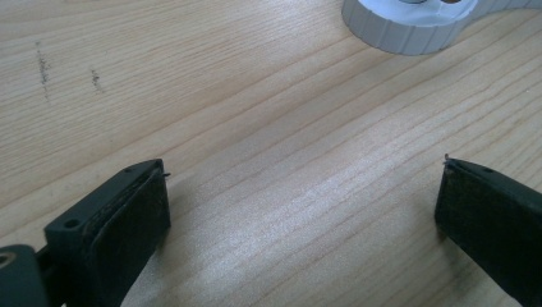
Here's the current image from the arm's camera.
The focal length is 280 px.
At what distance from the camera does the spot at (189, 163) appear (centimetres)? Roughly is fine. Approximately 11 cm.
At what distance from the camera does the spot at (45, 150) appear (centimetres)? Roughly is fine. Depth: 11 cm.
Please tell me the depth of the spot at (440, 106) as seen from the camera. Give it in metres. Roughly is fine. 0.12 m or so.
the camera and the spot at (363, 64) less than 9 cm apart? No.
